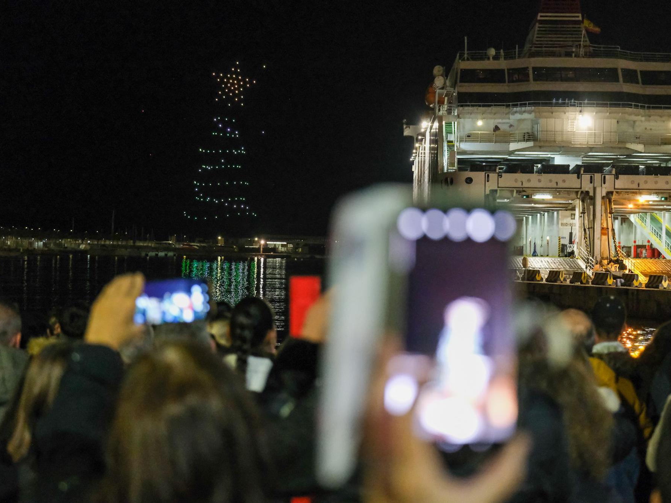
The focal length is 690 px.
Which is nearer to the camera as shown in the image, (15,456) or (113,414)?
(113,414)

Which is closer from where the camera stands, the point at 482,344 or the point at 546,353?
the point at 482,344

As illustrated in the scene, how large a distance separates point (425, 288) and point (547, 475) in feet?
2.90

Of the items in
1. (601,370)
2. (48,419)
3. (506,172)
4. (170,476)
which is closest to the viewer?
(170,476)

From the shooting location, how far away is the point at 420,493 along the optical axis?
4.67ft

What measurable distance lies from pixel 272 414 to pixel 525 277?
34757mm

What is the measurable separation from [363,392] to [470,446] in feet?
0.84

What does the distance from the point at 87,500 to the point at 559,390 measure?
63.2 inches

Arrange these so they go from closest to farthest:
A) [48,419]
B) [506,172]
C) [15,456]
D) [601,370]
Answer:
[48,419] < [15,456] < [601,370] < [506,172]

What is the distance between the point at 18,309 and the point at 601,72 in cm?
4555

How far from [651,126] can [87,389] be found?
46.0 meters

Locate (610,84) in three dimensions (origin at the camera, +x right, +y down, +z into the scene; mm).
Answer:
(17128, -10423, 43196)

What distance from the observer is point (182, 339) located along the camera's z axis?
1.69 meters

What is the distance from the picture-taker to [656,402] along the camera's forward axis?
14.1 ft

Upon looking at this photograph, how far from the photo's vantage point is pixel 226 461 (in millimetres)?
1502

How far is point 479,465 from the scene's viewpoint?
1509mm

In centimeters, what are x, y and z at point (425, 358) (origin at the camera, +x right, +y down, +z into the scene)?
(20, 23, 150)

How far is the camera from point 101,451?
207 centimetres

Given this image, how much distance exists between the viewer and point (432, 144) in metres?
47.0

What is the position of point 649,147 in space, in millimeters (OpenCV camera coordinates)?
(19134, -6324, 42250)

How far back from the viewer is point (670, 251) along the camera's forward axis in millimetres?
44621

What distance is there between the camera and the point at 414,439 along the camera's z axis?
4.71 feet

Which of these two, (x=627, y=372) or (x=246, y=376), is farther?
(x=627, y=372)
